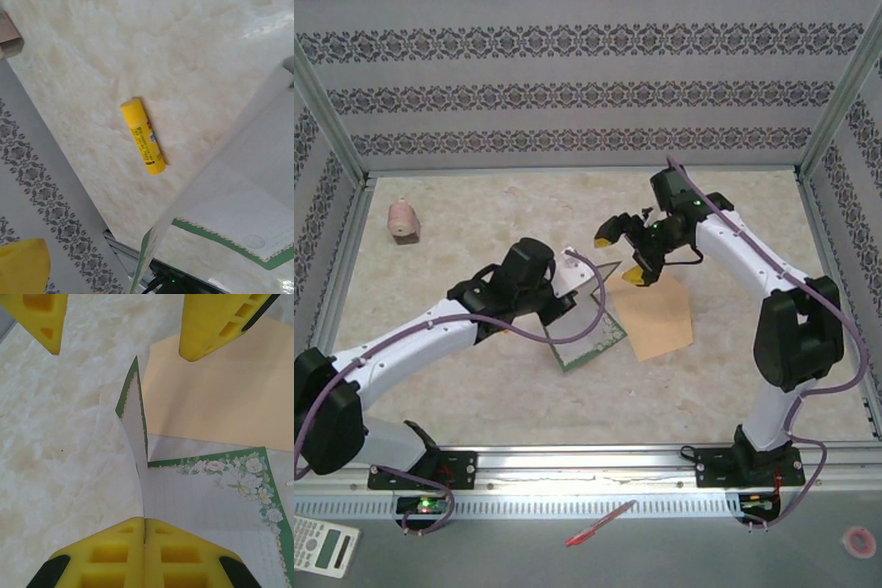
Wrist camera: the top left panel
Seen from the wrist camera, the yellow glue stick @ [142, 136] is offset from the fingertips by 33 mm left.
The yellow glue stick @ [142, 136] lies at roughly 340 mm from the camera.
